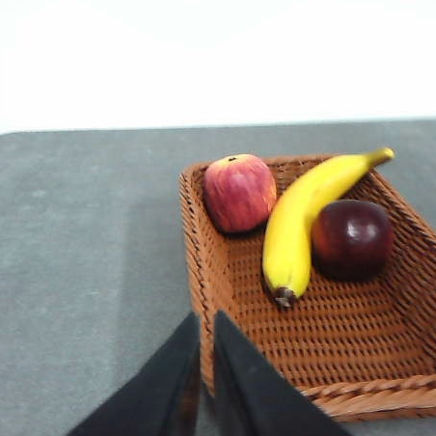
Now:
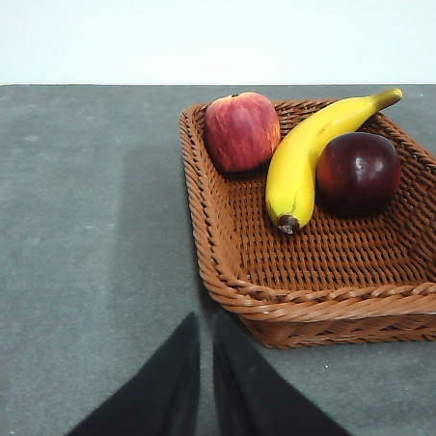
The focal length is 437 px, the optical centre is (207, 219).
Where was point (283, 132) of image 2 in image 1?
[280, 188]
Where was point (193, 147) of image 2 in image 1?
[192, 215]
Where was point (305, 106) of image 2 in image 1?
[300, 162]
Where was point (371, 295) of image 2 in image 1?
[363, 391]
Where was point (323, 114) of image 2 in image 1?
[318, 172]
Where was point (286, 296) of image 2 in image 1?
hidden
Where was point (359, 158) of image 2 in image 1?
[351, 227]
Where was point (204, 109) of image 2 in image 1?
[203, 169]
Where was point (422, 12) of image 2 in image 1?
[416, 51]
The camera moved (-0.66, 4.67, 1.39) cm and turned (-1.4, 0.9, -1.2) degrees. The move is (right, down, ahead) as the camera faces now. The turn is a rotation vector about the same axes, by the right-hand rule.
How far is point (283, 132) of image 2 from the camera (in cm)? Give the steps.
In image 1: (280, 188)
Lens distortion: small
Without the rotation = (280, 188) rotated by (1.4, -0.9, 1.2) degrees = (274, 179)
Disparity in y = 179 - 132 = 47 px
Pixels from centre = 179 - 219 = -40 px
Depth = (focal length · move down - pixels from centre · move ahead) / disparity = (437 · 4.67 - (-40) · 1.39) / 47 = (2040.79 - (-55.6)) / 47 = 2096.39 / 47 = 44.6 cm
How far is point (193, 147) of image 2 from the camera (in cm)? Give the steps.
In image 1: (192, 215)
Lens distortion: small
Without the rotation = (192, 215) rotated by (1.4, -0.9, 1.2) degrees = (185, 204)
Disparity in y = 204 - 147 = 57 px
Pixels from centre = 204 - 219 = -15 px
Depth = (focal length · move down - pixels from centre · move ahead) / disparity = (437 · 4.67 - (-15) · 1.39) / 57 = (2040.79 - (-20.85)) / 57 = 2061.64 / 57 = 36.2 cm
